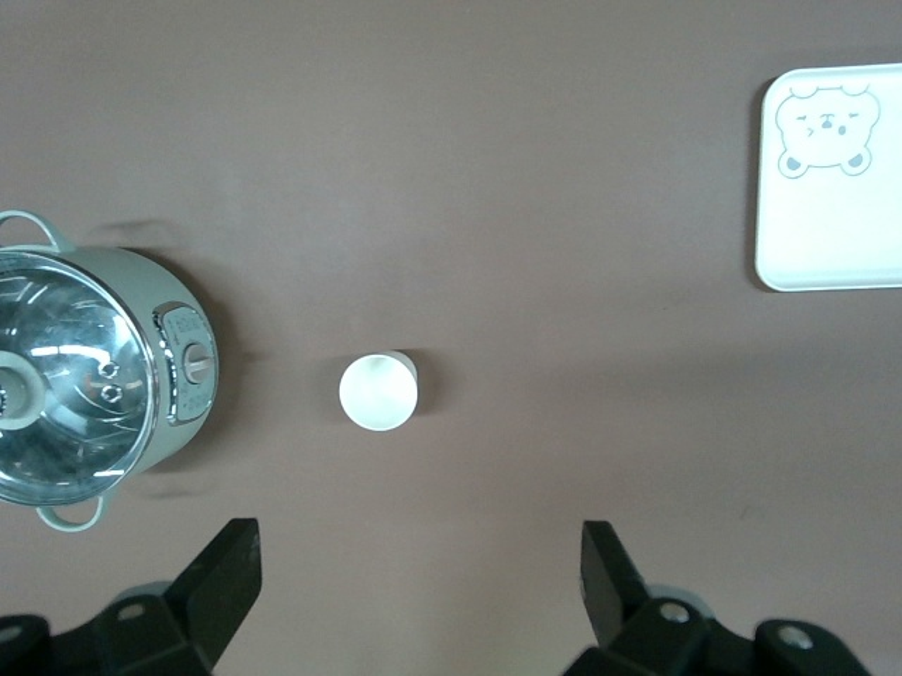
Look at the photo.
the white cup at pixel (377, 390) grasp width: 7.7 centimetres.
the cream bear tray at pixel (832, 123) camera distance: 55.5 centimetres.
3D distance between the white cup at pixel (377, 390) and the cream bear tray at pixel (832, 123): 53.7 centimetres.
